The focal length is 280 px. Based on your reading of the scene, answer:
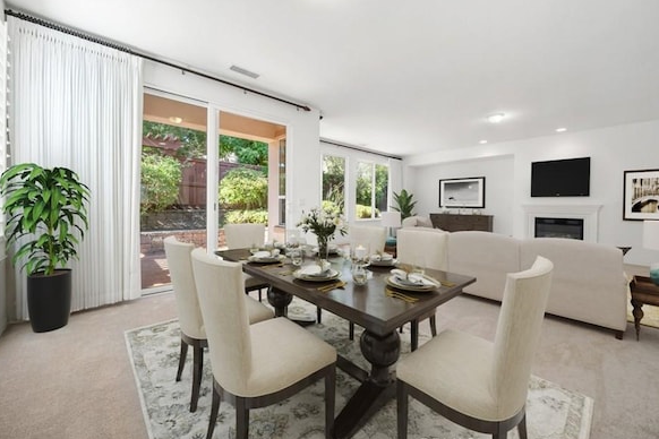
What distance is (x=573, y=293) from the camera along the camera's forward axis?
256cm

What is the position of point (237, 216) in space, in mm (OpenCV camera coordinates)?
(-1363, -51, 4158)

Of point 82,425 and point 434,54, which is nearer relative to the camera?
point 82,425

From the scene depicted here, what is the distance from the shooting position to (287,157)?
4486 millimetres

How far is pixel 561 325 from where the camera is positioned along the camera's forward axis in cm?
264

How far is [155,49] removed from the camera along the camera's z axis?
2.98 meters

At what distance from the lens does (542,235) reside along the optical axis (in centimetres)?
623

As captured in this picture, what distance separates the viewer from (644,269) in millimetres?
4827

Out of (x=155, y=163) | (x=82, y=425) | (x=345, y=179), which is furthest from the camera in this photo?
(x=345, y=179)

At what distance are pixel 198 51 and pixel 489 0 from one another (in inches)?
110

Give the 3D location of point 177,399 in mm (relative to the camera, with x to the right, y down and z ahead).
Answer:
(-894, 1058, 1683)

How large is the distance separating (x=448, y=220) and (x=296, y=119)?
5.27 meters

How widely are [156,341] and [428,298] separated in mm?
2214

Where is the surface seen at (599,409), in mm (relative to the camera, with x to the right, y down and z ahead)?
(1532, 1072, 1593)

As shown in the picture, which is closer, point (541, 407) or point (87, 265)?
point (541, 407)

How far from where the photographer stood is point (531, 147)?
20.6 ft

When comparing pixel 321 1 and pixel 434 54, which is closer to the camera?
pixel 321 1

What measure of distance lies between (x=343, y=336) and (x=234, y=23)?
294 cm

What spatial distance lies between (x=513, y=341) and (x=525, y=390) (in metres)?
0.29

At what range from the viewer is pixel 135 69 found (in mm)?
3016

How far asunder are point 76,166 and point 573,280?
4.83 m

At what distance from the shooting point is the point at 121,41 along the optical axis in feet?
9.44

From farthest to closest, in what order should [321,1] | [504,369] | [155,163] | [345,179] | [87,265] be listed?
[345,179]
[155,163]
[87,265]
[321,1]
[504,369]
